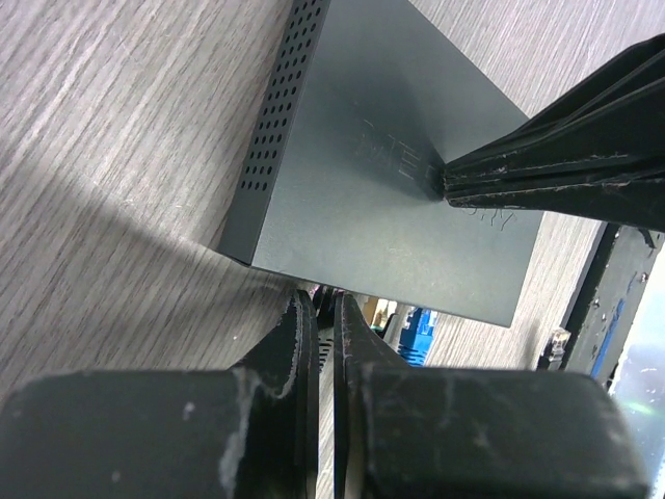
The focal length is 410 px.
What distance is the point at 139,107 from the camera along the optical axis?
0.376ft

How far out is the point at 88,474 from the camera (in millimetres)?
29

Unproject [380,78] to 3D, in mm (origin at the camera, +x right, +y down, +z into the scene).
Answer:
(15, -57, 133)

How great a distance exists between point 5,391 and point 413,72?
0.15 m

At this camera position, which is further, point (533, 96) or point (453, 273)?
point (533, 96)

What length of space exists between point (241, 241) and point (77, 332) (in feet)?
0.17

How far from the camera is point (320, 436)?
17.9cm

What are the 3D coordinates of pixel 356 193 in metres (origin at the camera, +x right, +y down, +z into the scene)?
(0.008, -0.019, 0.135)

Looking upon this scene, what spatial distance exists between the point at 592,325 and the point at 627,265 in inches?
2.89

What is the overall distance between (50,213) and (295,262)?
67 mm

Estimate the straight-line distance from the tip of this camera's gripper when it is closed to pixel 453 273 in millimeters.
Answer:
62

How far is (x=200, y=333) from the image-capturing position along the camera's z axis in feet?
0.45

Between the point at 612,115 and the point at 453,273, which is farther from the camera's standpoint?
the point at 453,273

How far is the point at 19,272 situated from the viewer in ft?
0.34

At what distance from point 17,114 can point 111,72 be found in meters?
0.03

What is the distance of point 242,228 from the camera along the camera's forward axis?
0.12m

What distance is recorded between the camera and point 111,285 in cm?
11.8

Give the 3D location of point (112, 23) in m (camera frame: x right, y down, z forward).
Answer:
(-0.059, -0.061, 0.107)

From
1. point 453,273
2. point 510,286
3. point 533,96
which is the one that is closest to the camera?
point 453,273

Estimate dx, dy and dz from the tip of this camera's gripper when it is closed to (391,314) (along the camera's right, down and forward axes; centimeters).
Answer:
(2.7, 0.8, 2.2)

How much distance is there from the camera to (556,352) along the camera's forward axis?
31.8cm

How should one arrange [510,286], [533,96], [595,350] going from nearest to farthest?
[510,286], [533,96], [595,350]

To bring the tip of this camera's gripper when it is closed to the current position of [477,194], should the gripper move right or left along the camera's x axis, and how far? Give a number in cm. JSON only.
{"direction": "right", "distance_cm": 5.6}

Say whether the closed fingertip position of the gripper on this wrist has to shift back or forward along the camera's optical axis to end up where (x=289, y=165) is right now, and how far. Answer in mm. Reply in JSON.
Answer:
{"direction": "back", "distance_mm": 32}

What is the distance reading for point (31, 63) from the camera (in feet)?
0.32

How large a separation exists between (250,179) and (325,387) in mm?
97
